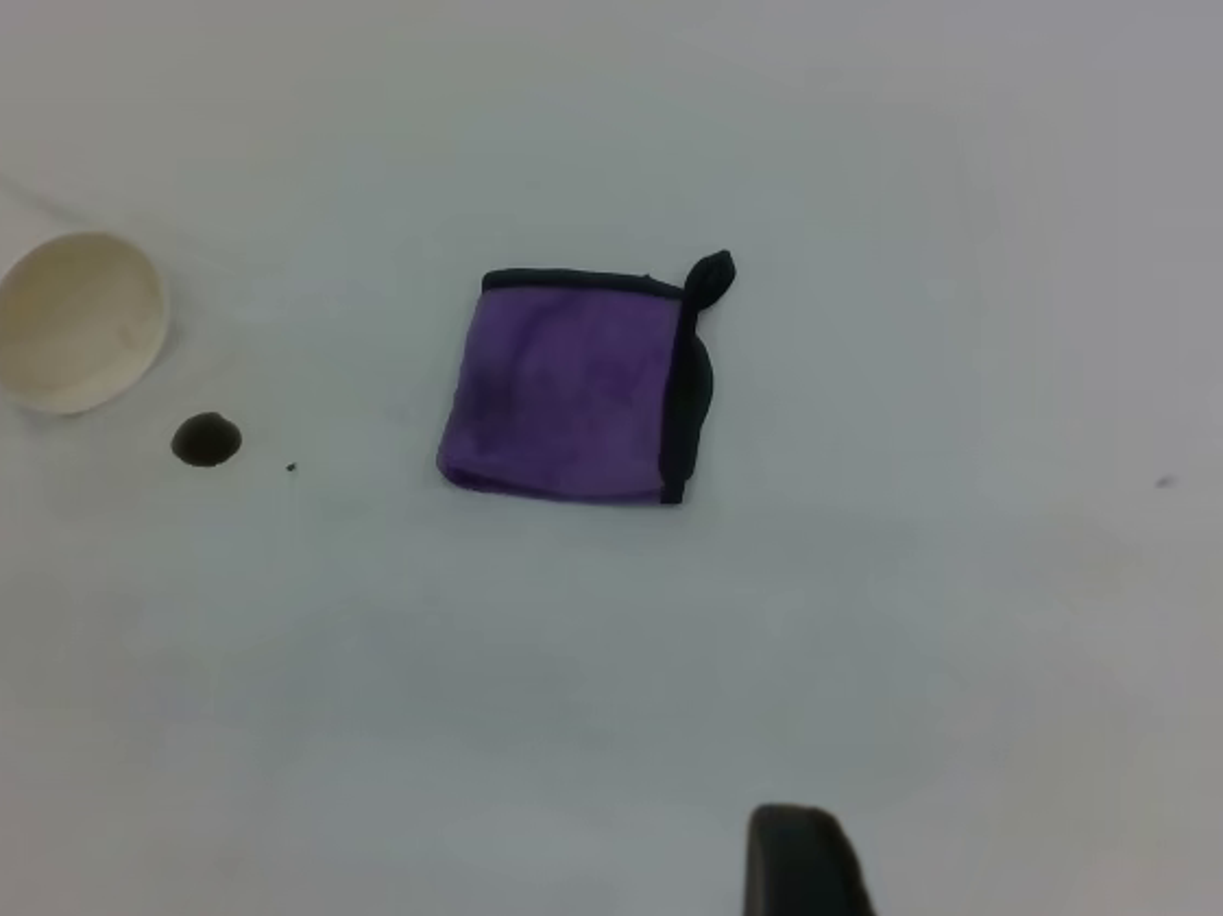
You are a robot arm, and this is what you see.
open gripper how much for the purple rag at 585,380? Something like 0.114 metres.
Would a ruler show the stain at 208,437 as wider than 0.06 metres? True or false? false
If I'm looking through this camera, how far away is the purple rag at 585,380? Looks like 0.595 metres.
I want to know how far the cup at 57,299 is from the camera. The depth is 0.605 metres.
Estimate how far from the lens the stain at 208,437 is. Around 0.605 metres.
